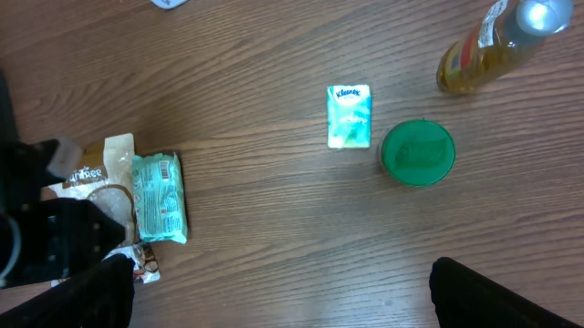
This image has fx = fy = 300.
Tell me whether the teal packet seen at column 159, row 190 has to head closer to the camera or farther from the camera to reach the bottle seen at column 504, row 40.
Closer
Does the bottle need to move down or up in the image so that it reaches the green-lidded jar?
Down
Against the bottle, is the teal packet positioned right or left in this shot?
Left
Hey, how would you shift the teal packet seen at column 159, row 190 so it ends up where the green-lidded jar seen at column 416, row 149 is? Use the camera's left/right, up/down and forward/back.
Right by 30.7 cm, up by 5.2 cm, back by 13.6 cm
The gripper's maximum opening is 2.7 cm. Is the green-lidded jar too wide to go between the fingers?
Yes
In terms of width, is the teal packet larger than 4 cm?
Yes
